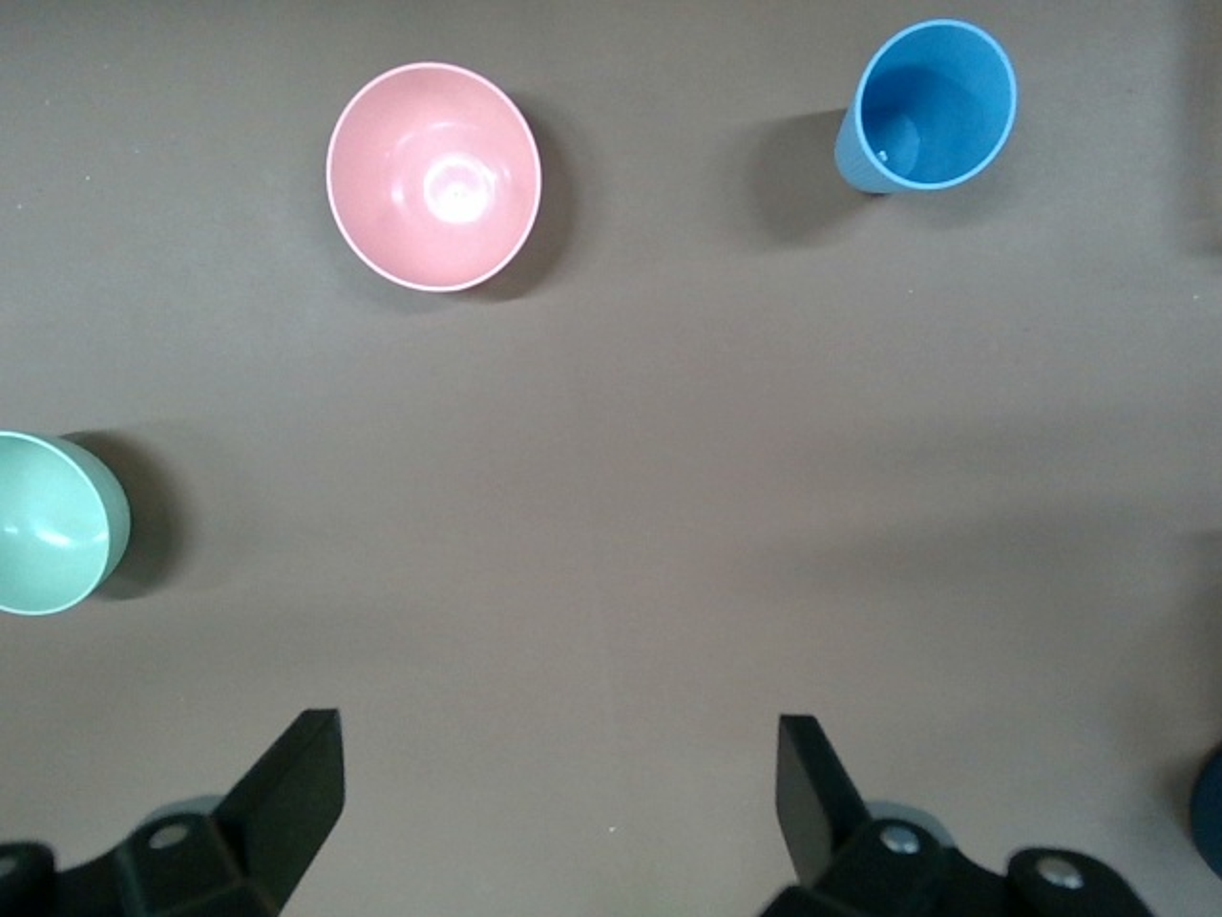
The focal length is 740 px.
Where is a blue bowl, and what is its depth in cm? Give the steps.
Location: (65, 516)
Edges: (64, 442), (64, 608)
Apparent size = 608 - 442 = 166 px
Physical size: about 12.0 cm
Depth = focal length * physical size / apparent size = 740 * 12.0 / 166 = 53.5 cm
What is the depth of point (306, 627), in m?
0.578
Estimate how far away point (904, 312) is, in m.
0.504
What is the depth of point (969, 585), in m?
0.540
